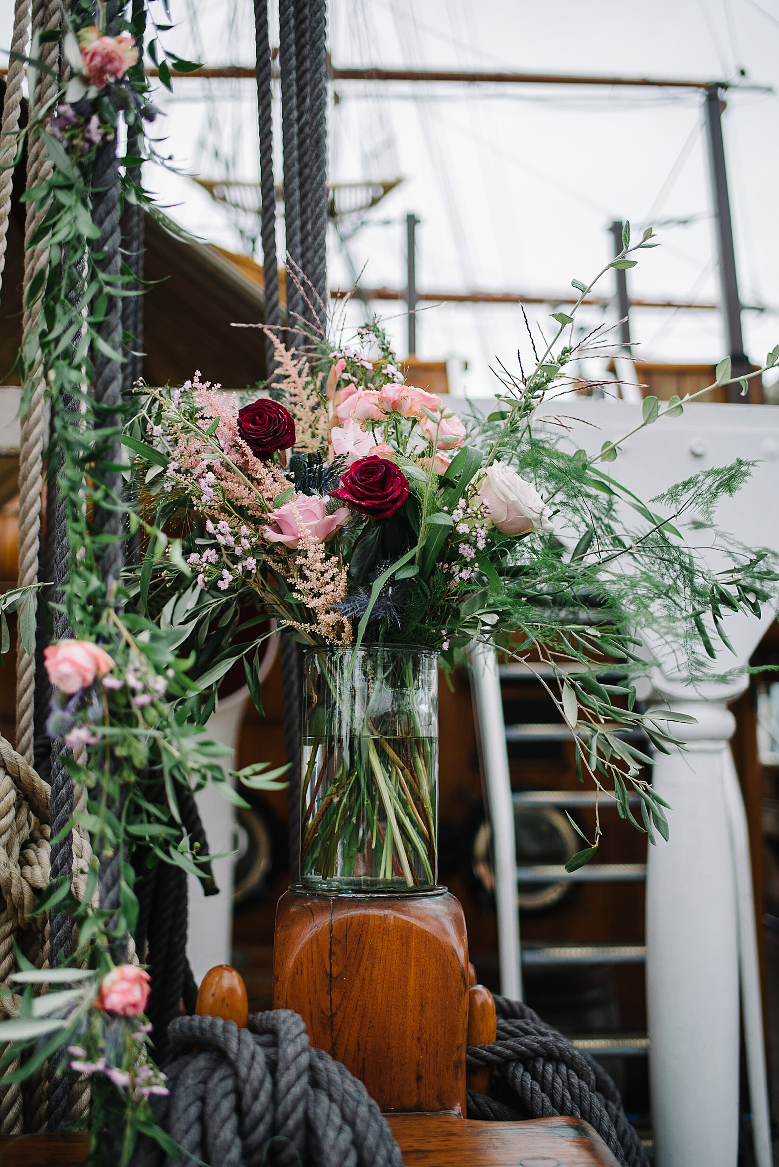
<question>How much larger is the depth of point (644, 474) than that of the clear glass cylinder vase at pixel (370, 769), in m?</question>
<answer>about 0.89 m</answer>
<question>distance camera point (349, 868)
Report lengths in m.</question>
<answer>about 1.13 m</answer>
<question>Please determine whether point (499, 514) is closer to the camera than the white painted post at pixel (499, 812). Return a boolean.</question>
<answer>true</answer>
